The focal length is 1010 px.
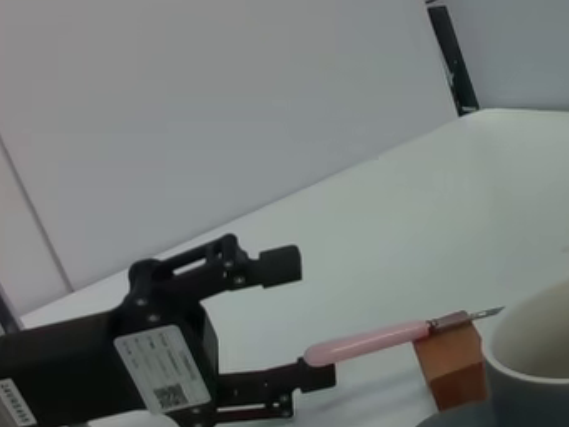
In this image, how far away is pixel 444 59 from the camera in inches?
39.29

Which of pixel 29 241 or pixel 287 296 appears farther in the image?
pixel 29 241

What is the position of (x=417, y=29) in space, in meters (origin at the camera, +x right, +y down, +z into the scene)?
(0.129, -0.179, 0.976)

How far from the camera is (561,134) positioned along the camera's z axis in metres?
0.825

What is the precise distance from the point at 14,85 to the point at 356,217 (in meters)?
0.294

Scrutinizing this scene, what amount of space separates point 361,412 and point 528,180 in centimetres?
31.0

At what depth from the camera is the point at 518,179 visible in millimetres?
752

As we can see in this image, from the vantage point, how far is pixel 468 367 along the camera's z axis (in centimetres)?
42.8

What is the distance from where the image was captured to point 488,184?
0.765m

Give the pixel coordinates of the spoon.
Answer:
[387, 334]

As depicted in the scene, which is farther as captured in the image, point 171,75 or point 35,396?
point 171,75

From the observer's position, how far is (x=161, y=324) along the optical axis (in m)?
0.454

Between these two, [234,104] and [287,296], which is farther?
[234,104]

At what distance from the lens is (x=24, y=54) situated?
84.5 cm

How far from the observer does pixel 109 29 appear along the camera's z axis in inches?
34.12

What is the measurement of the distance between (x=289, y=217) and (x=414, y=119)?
0.192 m

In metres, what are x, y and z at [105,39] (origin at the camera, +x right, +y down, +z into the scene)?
(-0.146, -0.144, 0.867)

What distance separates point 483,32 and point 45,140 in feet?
1.341
